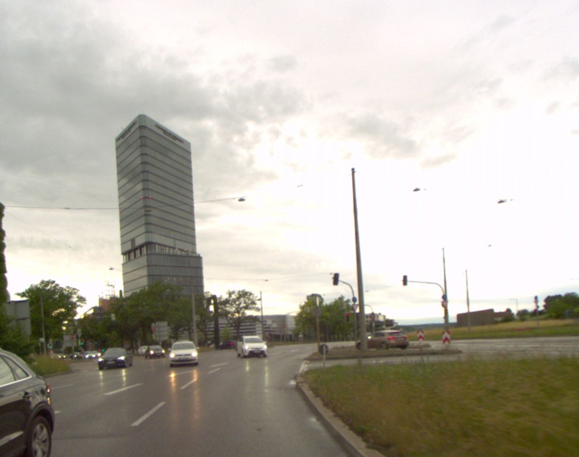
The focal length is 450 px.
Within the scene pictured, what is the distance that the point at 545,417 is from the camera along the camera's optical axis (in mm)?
5504

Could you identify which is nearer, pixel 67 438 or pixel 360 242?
pixel 67 438

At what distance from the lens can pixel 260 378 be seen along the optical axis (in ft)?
54.3

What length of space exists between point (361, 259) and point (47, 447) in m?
26.6

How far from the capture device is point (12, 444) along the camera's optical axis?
13.6ft

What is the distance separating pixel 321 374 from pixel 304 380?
0.93 meters

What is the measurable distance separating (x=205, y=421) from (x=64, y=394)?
7798 millimetres

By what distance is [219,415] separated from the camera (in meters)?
8.73

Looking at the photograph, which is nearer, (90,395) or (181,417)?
(181,417)

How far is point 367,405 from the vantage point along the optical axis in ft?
23.7

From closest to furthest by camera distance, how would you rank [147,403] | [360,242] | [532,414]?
[532,414], [147,403], [360,242]

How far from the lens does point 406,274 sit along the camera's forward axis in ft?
156

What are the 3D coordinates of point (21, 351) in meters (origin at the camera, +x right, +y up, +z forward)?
(-13.61, -5.95, 20.81)

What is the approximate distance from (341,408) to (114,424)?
4518mm

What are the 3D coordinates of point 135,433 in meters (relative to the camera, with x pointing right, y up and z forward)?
(-2.74, -3.58, 7.29)

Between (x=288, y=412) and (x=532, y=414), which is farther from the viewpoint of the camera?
(x=288, y=412)

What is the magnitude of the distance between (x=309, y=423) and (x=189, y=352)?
18.3 m

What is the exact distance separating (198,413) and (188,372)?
11385 mm

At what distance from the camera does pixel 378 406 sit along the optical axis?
6.91 m

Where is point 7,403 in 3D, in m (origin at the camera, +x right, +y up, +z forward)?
(-3.03, -1.81, 4.26)

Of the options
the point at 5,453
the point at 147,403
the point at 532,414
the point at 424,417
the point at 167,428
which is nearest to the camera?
the point at 5,453

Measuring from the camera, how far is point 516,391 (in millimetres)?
7211

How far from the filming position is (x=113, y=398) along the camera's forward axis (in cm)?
1195
